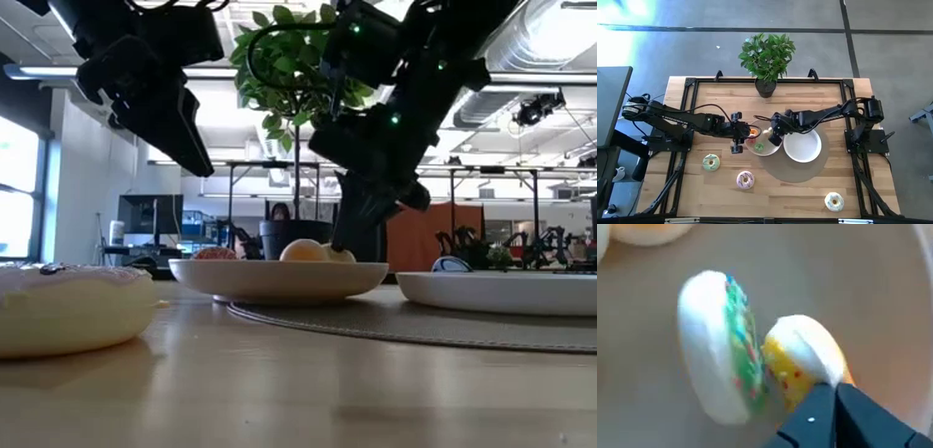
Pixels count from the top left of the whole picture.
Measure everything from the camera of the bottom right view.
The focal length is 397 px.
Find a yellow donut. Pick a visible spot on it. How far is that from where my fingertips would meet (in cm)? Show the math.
Where the fingertips would meet: pixel (835, 399), depth ~ 10.9 cm
Yellow donut: pixel (797, 359), depth ~ 11.3 cm
Forward = object depth - fingertip depth = 11.3 - 10.9 = 0.4 cm
Right of the fingertips ~ -1.0 cm
Down from the fingertips ~ -1.1 cm
Straight-line distance = sqrt(forward**2 + right**2 + down**2) = sqrt(0.4**2 + (-1.0)**2 + (-1.1)**2) = 1.5 cm
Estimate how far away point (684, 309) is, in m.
0.113
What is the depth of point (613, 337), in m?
0.156
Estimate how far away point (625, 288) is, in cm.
16.1
